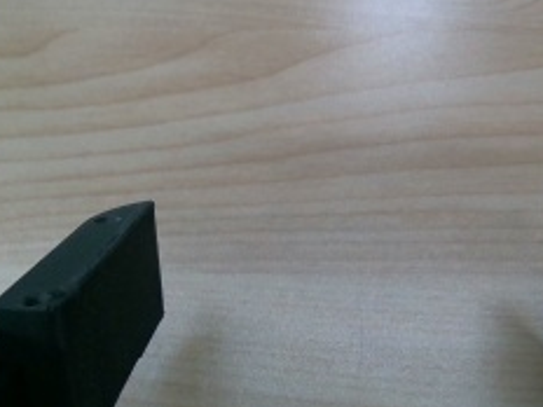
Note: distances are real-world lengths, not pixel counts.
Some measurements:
Operator: dist the spot at (399, 242) to the spot at (174, 223)?
Robot: about 5.6 centimeters
Operator: how far away is the spot at (518, 207) from the camera in this shot
Robot: about 12.2 centimeters
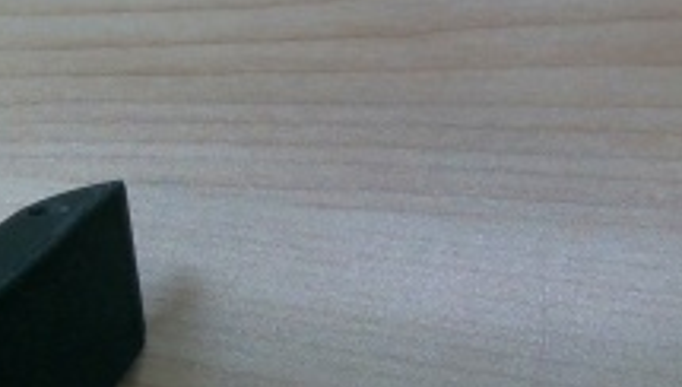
Operator: dist the spot at (302, 163) to the spot at (423, 255)?
Robot: about 2.4 centimeters
Operator: how far away is the spot at (302, 163) from the camera in this shot
Robot: about 11.1 centimeters
